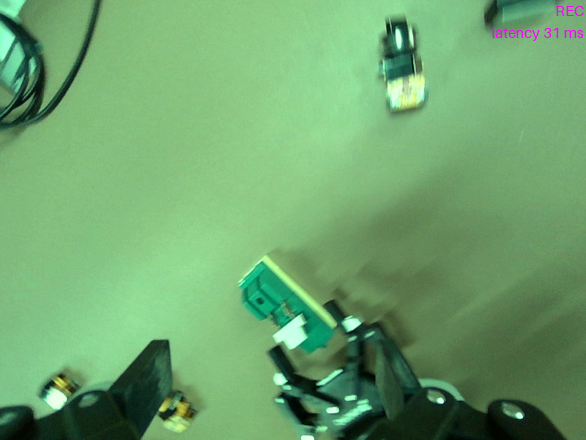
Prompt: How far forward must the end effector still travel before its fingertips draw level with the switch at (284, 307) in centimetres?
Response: 22.1

